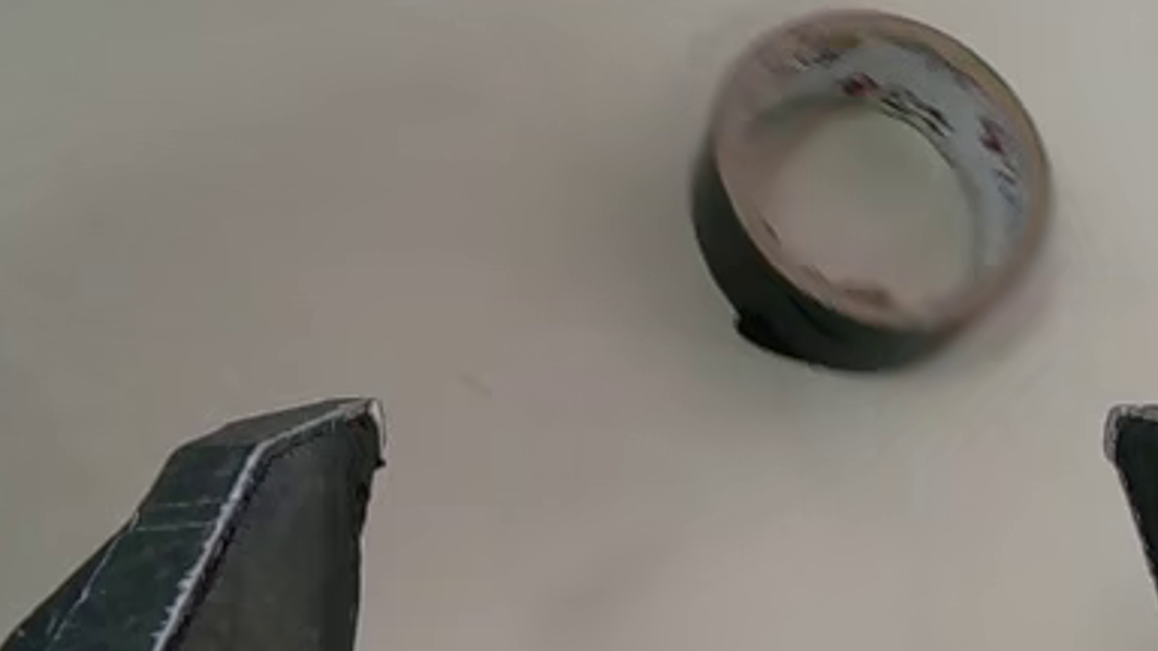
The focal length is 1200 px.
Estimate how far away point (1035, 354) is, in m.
0.190
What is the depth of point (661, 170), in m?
0.192
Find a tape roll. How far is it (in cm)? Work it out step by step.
Pixel: (821, 64)
Opposite edges: (823, 366), (921, 24)
Span in the image = √((921 - 823)² + (366 - 24)²) = 356 px
Physical span ≈ 5.8 cm
Depth = focal length × physical span / span in the image = 1200 × 5.8 / 356 = 19.6 cm
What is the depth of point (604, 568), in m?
0.161
